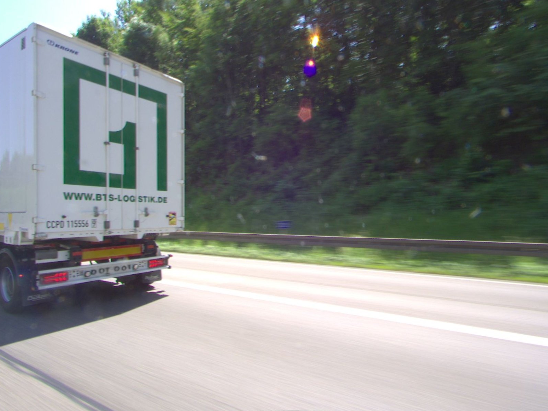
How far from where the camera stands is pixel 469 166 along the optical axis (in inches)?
525

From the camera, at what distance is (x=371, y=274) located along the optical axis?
26.8 ft

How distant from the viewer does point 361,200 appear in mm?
14599

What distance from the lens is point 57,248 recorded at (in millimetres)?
4998

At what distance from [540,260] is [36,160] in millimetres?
10798

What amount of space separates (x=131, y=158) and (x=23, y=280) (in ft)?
7.68

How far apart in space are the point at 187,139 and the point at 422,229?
8928 mm

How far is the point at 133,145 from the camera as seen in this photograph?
5328 millimetres

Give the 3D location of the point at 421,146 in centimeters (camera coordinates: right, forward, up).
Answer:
(726, 1622, 280)

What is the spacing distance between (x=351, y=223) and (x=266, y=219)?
427 cm

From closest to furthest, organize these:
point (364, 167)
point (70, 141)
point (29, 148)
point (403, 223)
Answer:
point (70, 141) < point (29, 148) < point (403, 223) < point (364, 167)

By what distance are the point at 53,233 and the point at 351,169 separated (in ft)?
47.7

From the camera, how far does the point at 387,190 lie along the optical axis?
14202 millimetres

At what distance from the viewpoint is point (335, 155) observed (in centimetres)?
1920

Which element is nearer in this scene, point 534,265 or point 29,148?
point 29,148

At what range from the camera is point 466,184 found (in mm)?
13154

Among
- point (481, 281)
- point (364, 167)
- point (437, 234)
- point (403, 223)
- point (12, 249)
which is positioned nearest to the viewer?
point (12, 249)

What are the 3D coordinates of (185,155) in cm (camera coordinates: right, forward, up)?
(-158, 616, 86)

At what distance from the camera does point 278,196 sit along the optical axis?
1772 cm

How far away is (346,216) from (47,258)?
1085 centimetres

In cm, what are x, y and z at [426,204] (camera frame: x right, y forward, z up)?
(598, 1283, 2)

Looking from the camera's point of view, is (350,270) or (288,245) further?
(288,245)

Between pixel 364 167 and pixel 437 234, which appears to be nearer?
pixel 437 234
